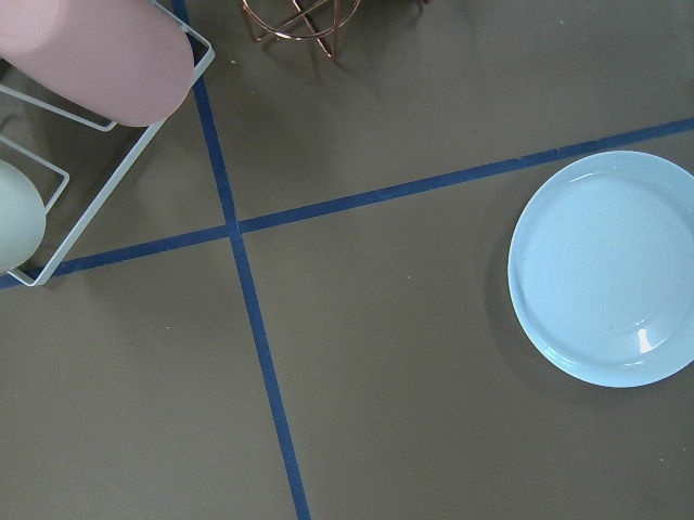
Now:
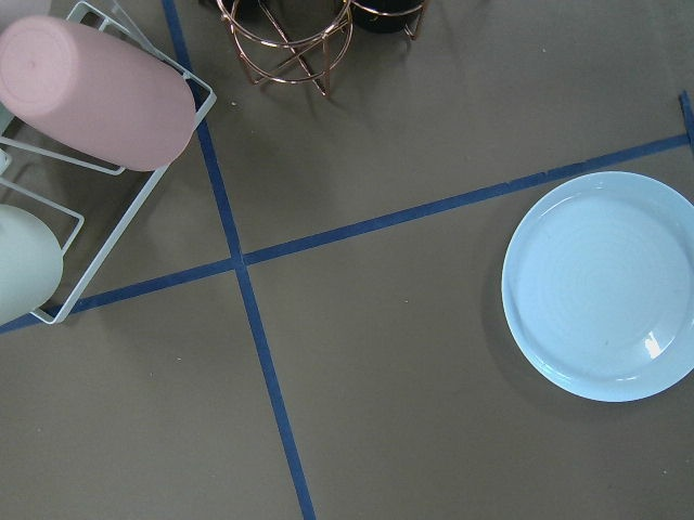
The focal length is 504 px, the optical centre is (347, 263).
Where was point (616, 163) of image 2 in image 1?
[630, 143]
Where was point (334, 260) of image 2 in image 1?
[334, 231]
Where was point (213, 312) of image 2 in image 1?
[204, 281]
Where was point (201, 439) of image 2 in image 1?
[188, 413]
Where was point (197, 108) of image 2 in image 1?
[195, 63]
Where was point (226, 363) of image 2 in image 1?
[217, 335]
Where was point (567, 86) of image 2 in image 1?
[584, 59]
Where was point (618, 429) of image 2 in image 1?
[618, 416]
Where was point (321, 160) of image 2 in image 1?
[324, 126]
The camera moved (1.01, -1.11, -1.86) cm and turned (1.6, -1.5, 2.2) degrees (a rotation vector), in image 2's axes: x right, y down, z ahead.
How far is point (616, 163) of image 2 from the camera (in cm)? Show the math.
Same point in image 1: (630, 143)
Lens distortion: small
With the camera's turn undone = (630, 143) rotated by (-1.6, 1.5, -2.2) degrees = (641, 145)
Shift in x = 641 - 616 = 25 px
Pixels from centre = 641 - 347 = 294 px
Depth = (focal length * move right - pixels from centre * move ahead) / shift = (504 * 1.01 - 294 * (-1.86)) / 25 = (509.04 - (-546.84)) / 25 = 1055.88 / 25 = 42.2 cm
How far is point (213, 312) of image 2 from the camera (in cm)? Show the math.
Same point in image 1: (204, 281)
Lens distortion: small
With the camera's turn undone = (204, 281) rotated by (-1.6, 1.5, -2.2) degrees = (219, 300)
Shift in y = 300 - 312 = -12 px
Pixels from centre = 300 - 263 = 37 px
Depth = (focal length * move down - pixels from centre * move ahead) / shift = (504 * (-1.11) - 37 * (-1.86)) / (-12) = (-559.44 - (-68.82)) / (-12) = -490.62 / (-12) = 40.9 cm
